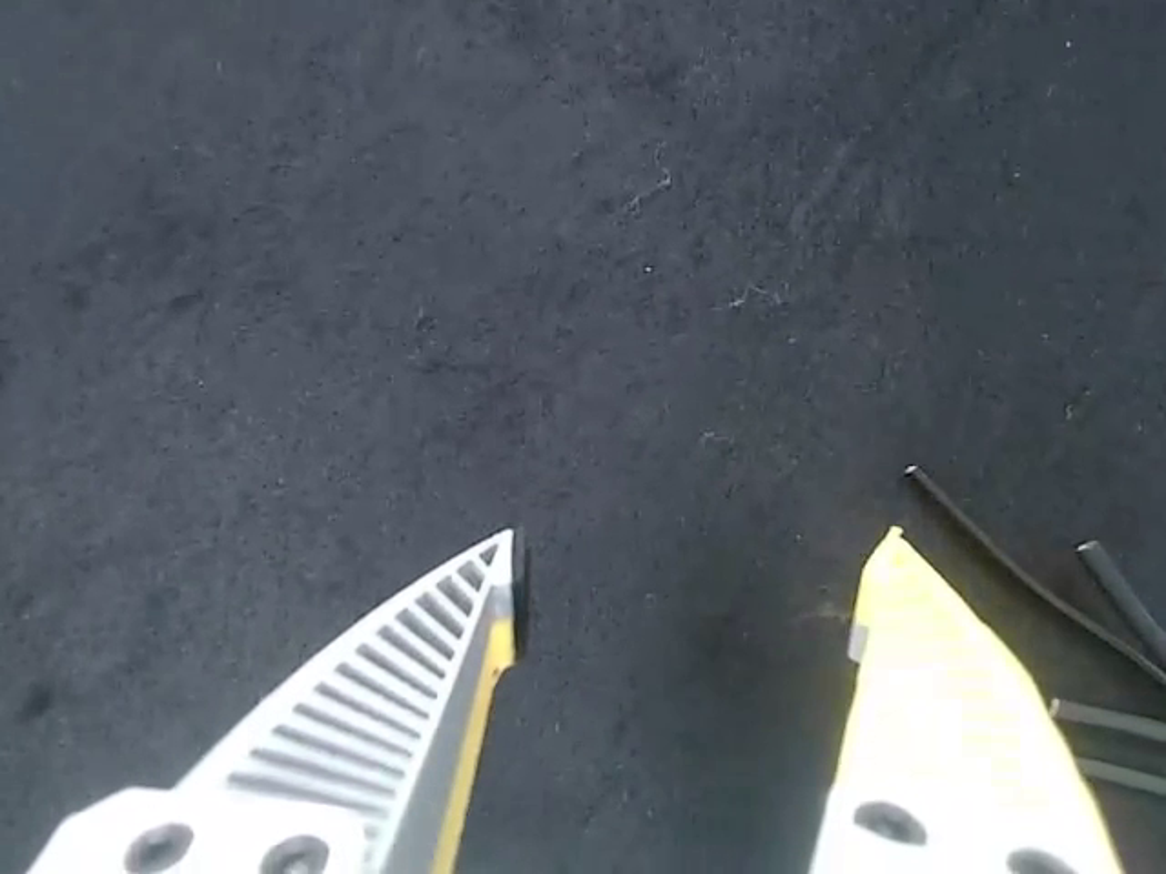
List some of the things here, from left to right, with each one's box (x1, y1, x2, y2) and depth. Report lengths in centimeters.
1. thin black rod: [905, 466, 1166, 688]; 20.3 cm
2. thin black rod: [1049, 699, 1166, 743]; 20.0 cm
3. thin black rod: [1077, 541, 1166, 666]; 20.3 cm

